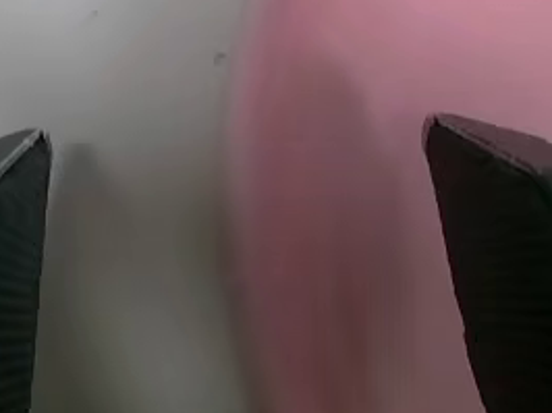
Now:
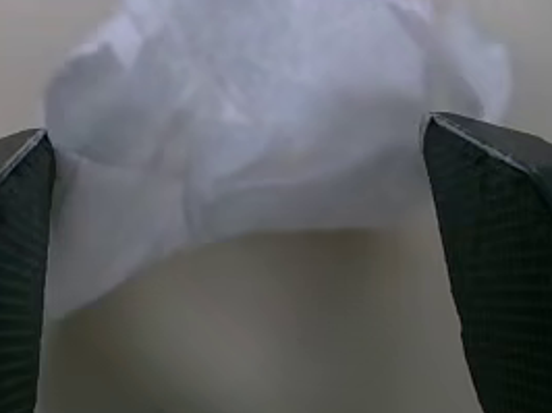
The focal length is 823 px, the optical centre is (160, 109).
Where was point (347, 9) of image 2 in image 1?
out of view
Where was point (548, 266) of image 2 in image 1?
on the gripper
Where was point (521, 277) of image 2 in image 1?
on the gripper
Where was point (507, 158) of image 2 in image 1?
on the gripper
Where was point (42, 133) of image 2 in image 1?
on the gripper
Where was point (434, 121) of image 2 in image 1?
on the gripper
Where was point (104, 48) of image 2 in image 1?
out of view
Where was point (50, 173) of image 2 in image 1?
on the gripper
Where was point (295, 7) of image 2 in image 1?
out of view
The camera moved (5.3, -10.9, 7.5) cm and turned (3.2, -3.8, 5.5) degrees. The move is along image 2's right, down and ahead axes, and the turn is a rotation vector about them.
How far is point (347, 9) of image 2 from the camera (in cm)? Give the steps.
In image 1: out of view, so can't triangulate
Depth by eye ≈ 9.8 cm
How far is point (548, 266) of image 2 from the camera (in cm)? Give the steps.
In image 1: it moves with the camera, so can't triangulate
Depth by eye ≈ 6.9 cm
